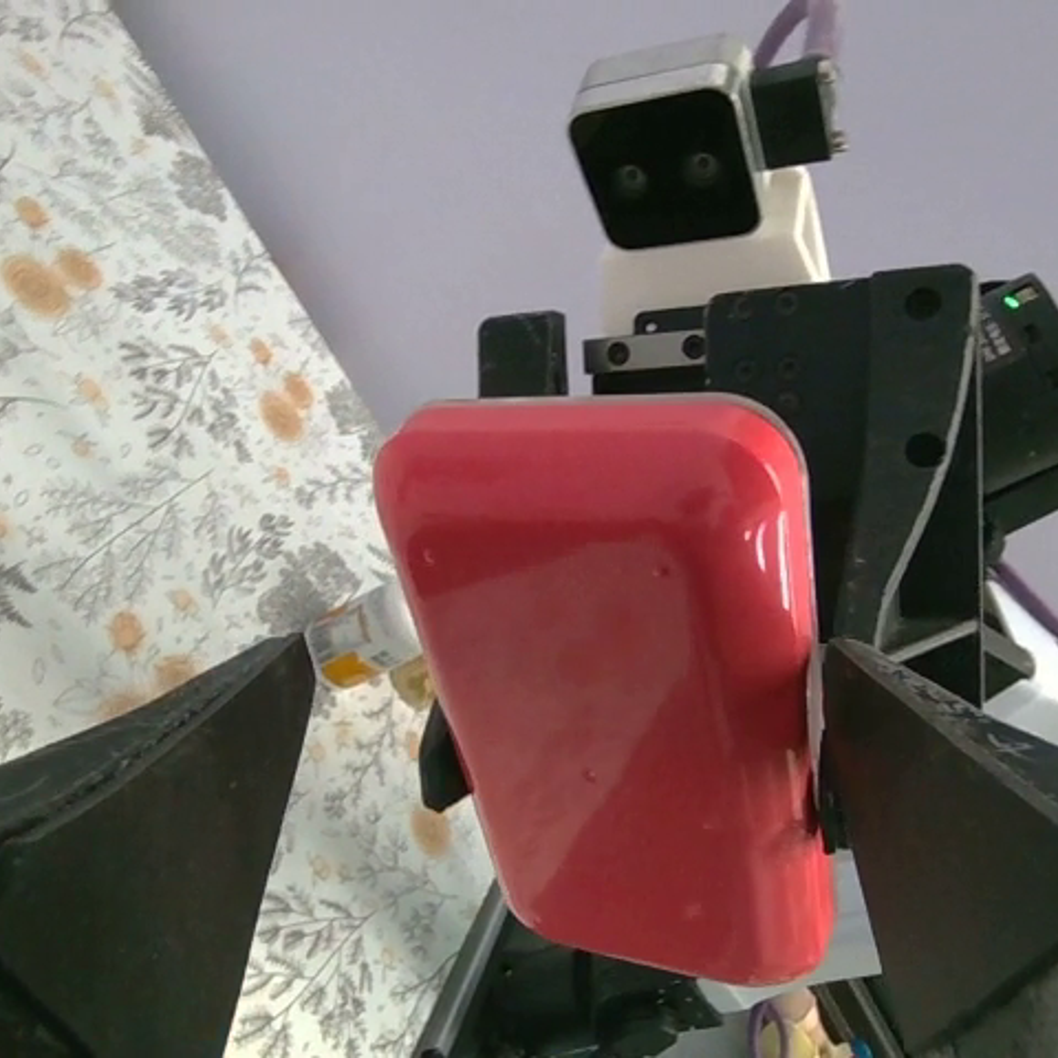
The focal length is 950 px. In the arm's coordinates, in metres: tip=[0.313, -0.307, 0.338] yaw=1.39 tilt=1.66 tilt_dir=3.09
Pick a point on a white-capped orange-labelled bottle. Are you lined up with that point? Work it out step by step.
White-capped orange-labelled bottle: pixel (364, 640)
Spot straight below the gripper: (559, 658)
Offset right in the picture: about 0.179 m, after correcting for the viewing angle (in raw pixels, the point is left of the landing spot)
Offset up in the picture: about 0.292 m
Picture right, in the arm's axes = (cos(yaw), sin(yaw)) = (cos(1.39), sin(1.39)) = (0.180, 0.984)
Picture up, in the arm's axes = (-sin(yaw), cos(yaw)) = (-0.984, 0.180)
Move = offset right * picture right + offset up * picture up = 0.179 * (0.180, 0.984) + 0.292 * (-0.984, 0.180) = (-0.255, 0.229) m
Goal = tip + move = (0.313, -0.307) + (-0.255, 0.229) = (0.058, -0.078) m
Length of the move = sqrt((-0.255)^2 + 0.229^2) = 0.343 m
Lined up (within 0.02 m)? 0.343 >= 0.02, so no
